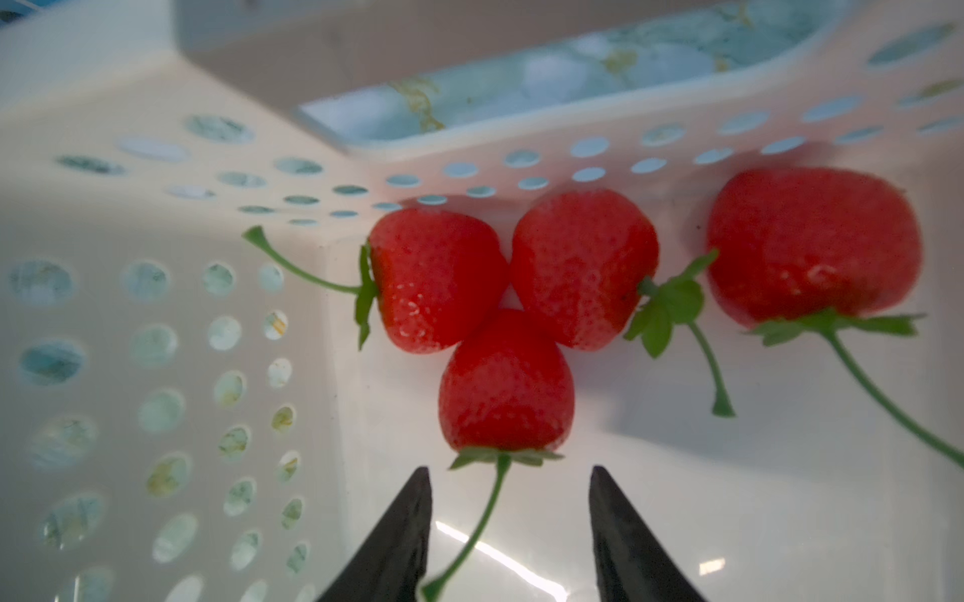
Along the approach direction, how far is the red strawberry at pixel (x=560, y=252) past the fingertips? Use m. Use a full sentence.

Along where the gripper points, the separation between its tips and the red strawberry at pixel (x=560, y=252) is 0.031 metres.

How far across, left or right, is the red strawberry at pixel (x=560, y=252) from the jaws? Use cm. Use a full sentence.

Measured sideways from the fingers, the position of the red strawberry at pixel (x=560, y=252) is 1.7 centimetres right.

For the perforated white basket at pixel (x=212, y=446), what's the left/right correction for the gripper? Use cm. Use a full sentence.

The arm's lateral step to align the jaws with the perforated white basket at pixel (x=212, y=446) is 9.0 centimetres left.

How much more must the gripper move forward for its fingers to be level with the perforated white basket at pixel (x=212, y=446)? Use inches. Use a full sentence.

The approach-axis offset between the TCP and the perforated white basket at pixel (x=212, y=446) is 0.4 inches.

